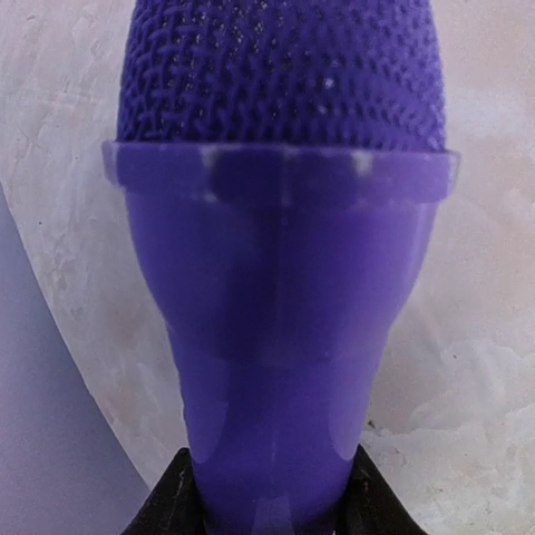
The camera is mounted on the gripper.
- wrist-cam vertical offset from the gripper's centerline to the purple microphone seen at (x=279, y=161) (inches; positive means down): -3.1
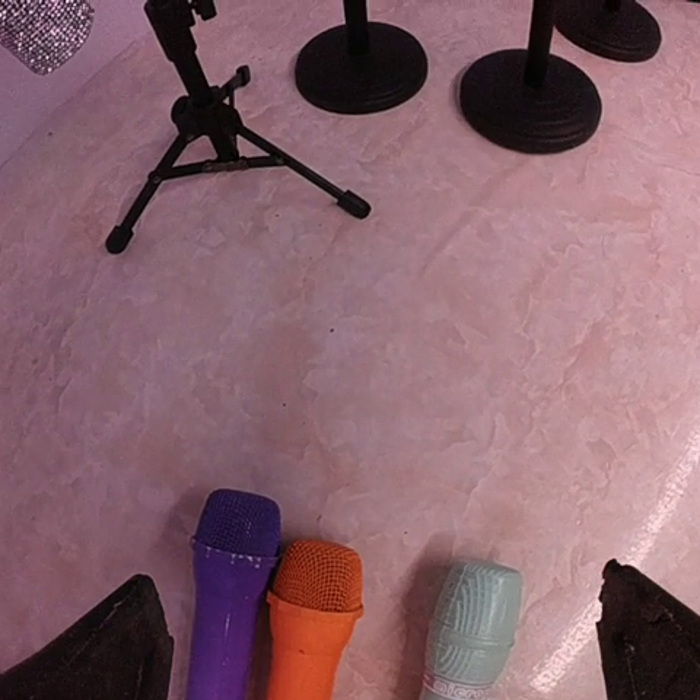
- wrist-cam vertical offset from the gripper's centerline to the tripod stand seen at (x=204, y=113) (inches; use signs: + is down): -3.7
